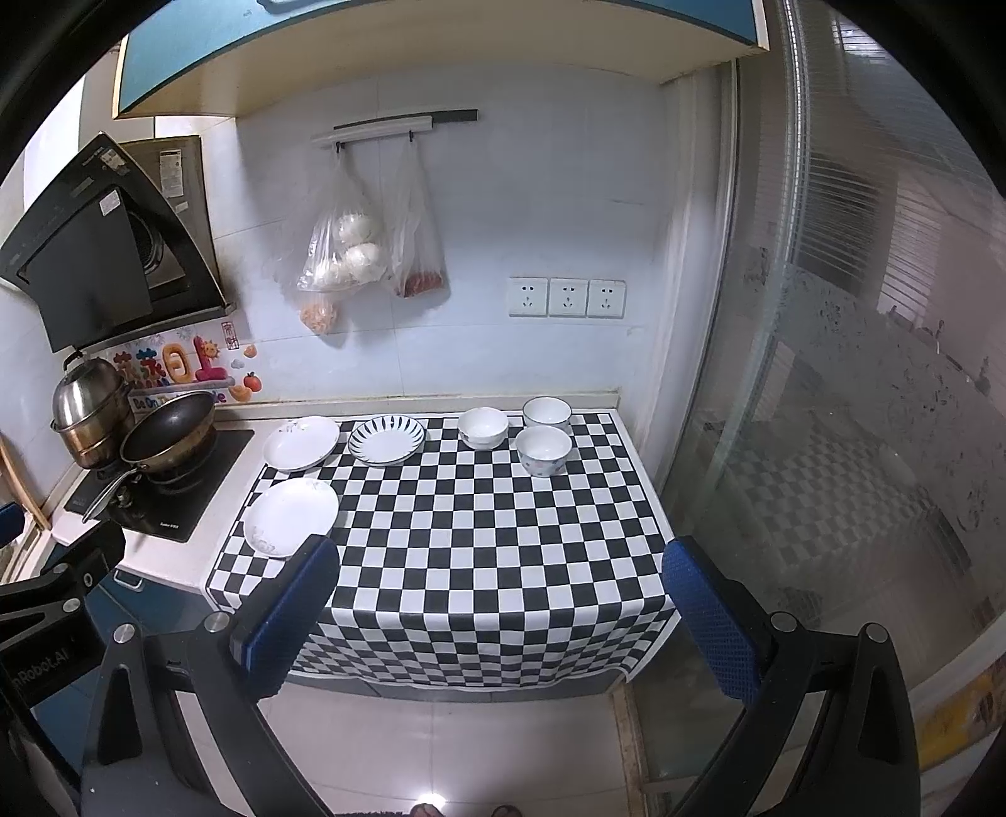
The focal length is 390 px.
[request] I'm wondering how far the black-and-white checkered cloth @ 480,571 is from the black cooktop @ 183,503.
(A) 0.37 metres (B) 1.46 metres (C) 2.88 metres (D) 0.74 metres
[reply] D
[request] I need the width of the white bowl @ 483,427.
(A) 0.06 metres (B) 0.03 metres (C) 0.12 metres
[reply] C
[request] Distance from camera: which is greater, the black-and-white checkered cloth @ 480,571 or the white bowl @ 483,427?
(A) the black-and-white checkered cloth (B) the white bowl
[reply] B
